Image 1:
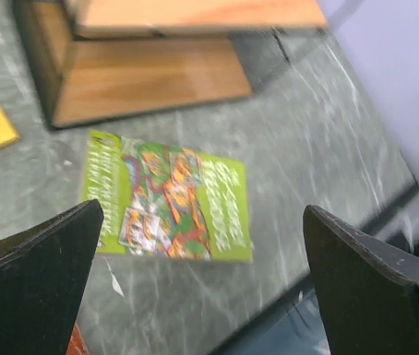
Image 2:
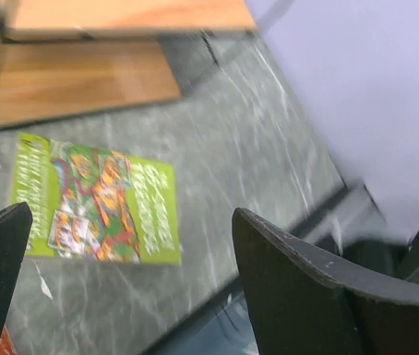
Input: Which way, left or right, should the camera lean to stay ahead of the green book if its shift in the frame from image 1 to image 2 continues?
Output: left
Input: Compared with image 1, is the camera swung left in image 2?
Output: no
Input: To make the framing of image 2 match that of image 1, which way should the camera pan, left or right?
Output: left
